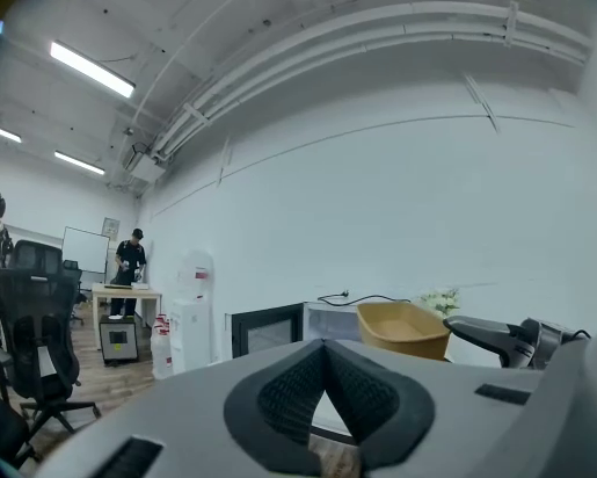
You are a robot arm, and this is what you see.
distance from camera to pixel (465, 182): 78 cm
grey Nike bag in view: no
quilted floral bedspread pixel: quilted floral bedspread not found
